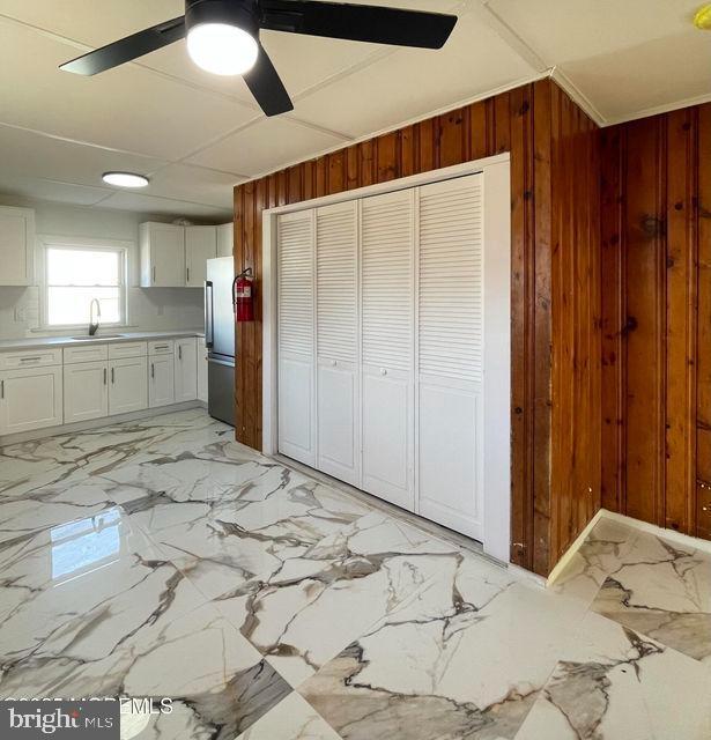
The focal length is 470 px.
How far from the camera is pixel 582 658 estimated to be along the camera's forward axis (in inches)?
71.8

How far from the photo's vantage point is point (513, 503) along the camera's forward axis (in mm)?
2371

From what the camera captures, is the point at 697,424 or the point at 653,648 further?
the point at 697,424

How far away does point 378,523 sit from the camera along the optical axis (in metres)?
2.92

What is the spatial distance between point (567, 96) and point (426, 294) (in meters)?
1.19

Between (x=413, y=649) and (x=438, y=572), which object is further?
(x=438, y=572)

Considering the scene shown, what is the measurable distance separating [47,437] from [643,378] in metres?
5.19

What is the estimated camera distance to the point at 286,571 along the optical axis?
2396mm

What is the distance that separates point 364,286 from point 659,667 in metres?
2.46

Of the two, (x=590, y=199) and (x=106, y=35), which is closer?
(x=106, y=35)

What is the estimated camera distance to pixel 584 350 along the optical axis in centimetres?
257

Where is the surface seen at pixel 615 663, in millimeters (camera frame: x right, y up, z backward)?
(1002, -1129, -1796)

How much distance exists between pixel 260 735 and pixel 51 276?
536 cm

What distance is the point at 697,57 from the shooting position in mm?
2018

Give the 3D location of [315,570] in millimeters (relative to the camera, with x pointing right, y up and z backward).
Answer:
(-209, -1035, -2404)

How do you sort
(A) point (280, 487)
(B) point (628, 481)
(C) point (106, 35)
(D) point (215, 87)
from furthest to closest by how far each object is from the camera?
1. (A) point (280, 487)
2. (B) point (628, 481)
3. (D) point (215, 87)
4. (C) point (106, 35)

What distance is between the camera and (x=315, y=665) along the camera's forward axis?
1789 mm

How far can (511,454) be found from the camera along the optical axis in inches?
92.9

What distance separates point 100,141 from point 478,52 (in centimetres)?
247

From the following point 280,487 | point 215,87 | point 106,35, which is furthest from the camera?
point 280,487

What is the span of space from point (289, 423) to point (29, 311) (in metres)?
3.37

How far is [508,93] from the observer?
2258mm

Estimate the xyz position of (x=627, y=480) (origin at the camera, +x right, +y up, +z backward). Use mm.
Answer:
(1695, -689, -2908)
